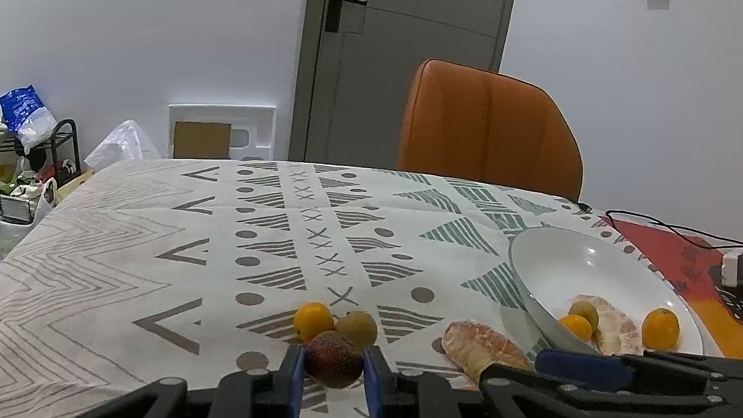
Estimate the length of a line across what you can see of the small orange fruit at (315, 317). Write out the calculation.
Physical size ≈ 2.3 cm
Endpoints: (294, 328), (329, 311)
Apparent size = √((329 − 294)² + (328 − 311)²) = 39 px
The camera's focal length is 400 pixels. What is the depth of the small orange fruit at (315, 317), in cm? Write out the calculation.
Distance from the camera = focal length × physical size ÷ apparent size = 400 × 2.3 ÷ 39 = 23.6 cm
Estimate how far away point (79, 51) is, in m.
1.249
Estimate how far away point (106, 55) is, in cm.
129.4
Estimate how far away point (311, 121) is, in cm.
159.9
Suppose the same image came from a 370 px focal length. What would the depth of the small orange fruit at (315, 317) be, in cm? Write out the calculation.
Distance from the camera = focal length × physical size ÷ apparent size = 370 × 2.3 ÷ 39 = 21.8 cm
